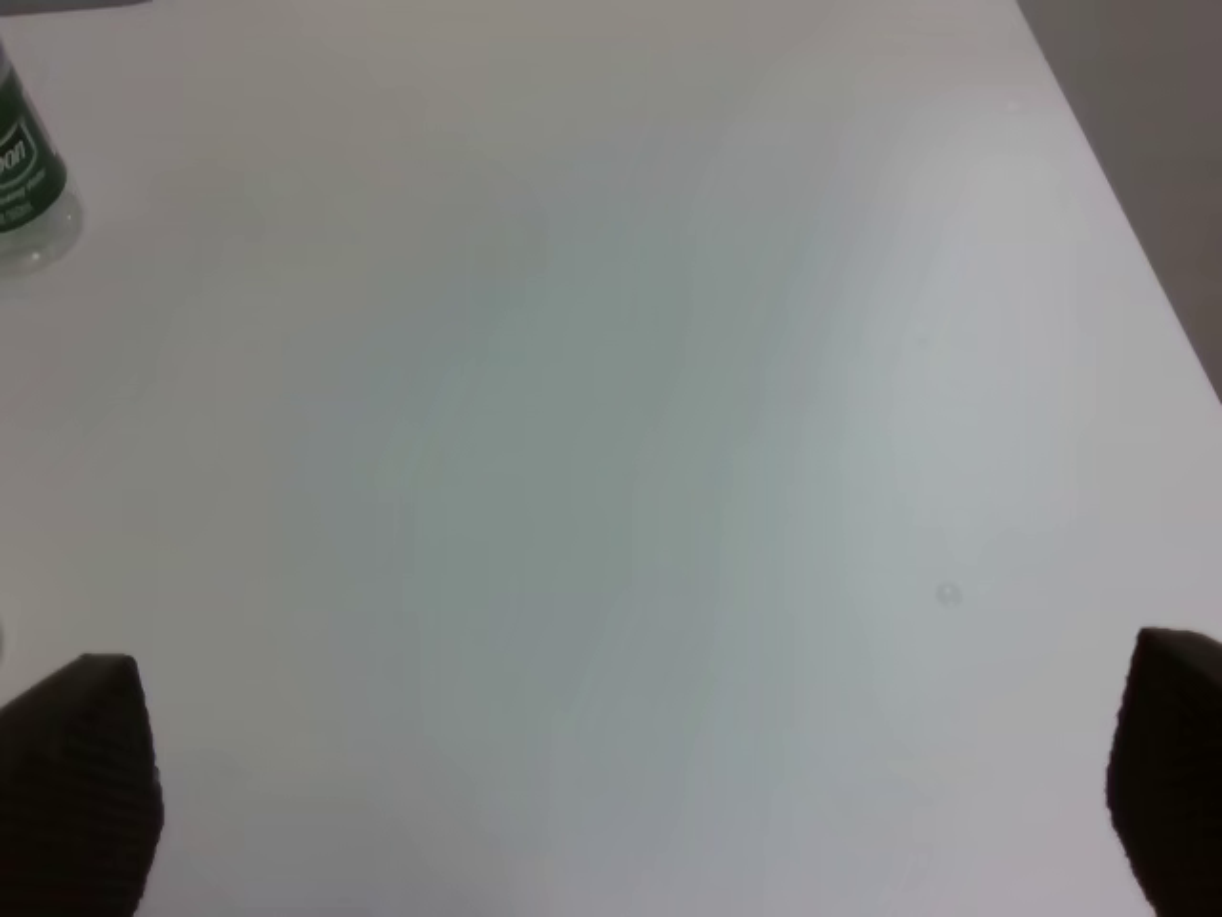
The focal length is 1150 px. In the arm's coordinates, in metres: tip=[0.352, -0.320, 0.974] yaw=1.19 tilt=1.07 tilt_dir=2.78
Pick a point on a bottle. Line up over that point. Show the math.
Bottle: pixel (41, 205)
Spot straight below the gripper: below the image
Gap right in the image ≈ -0.229 m
Gap up in the image ≈ 0.313 m
Image right, in the arm's axes = (cos(yaw), sin(yaw)) = (cos(1.19), sin(1.19)) = (0.372, 0.928)
Image up, in the arm's axes = (-sin(yaw), cos(yaw)) = (-0.928, 0.372)
Move = gap right × image right + gap up × image up = -0.229 × (0.372, 0.928) + 0.313 × (-0.928, 0.372) = (-0.376, -0.096) m
Target = tip + move = (0.352, -0.320) + (-0.376, -0.096) = (-0.024, -0.416) m
Length of the move = √((-0.376)² + (-0.096)²) = 0.388 m
Lined up to begin with (within 0.02 m)? 0.388 ≥ 0.02, so no
